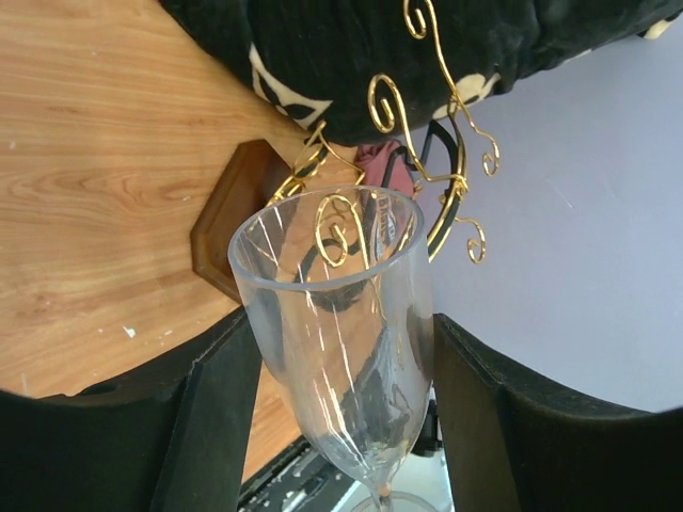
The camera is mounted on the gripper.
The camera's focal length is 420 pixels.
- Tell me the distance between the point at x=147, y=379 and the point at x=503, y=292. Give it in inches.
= 35.1
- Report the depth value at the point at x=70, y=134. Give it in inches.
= 15.0
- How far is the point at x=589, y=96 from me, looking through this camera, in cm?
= 71.4
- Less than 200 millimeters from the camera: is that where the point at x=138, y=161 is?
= No.
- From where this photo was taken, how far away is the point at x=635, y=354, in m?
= 0.783
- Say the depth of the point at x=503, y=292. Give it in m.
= 0.888
